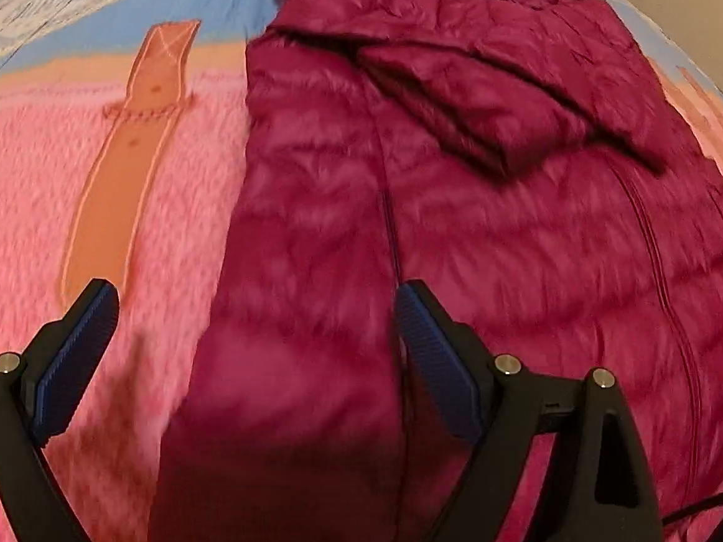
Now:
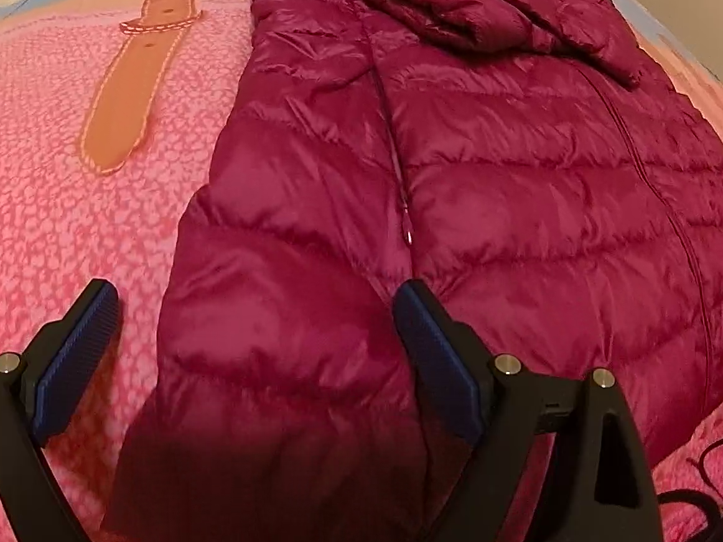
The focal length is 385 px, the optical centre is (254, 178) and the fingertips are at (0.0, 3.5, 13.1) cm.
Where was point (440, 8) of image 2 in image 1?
[466, 114]
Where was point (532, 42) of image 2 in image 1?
[565, 141]
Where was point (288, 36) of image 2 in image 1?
[288, 153]
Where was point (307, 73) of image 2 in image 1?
[308, 218]
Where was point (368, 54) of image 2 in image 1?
[380, 175]
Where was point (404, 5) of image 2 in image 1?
[424, 101]
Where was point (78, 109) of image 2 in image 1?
[57, 235]
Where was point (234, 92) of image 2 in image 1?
[225, 227]
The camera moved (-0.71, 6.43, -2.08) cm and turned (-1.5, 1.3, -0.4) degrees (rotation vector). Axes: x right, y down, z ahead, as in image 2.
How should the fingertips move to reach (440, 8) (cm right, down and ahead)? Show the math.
Match in image 1: (466, 114)
Lens distortion: too large to triangulate
Estimated depth ≈ 19.7 cm
Right of the camera ≈ 11.2 cm
Down from the camera ≈ -10.3 cm
Offset = (right, down, depth) - fingertips = (11.2, -10.3, 19.7) - (0.0, 3.5, 13.1) = (11.2, -13.8, 6.6) cm
Would the fingertips close on that exact spot? no
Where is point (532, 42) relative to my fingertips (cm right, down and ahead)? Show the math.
Match in image 1: (565, 141)
Lens distortion: too large to triangulate
Estimated depth ≈ 19.8 cm
Right of the camera ≈ 18.8 cm
Down from the camera ≈ -9.2 cm
Offset = (right, down, depth) - fingertips = (18.8, -9.2, 19.8) - (0.0, 3.5, 13.1) = (18.8, -12.7, 6.7) cm
Would the fingertips close on that exact spot? no
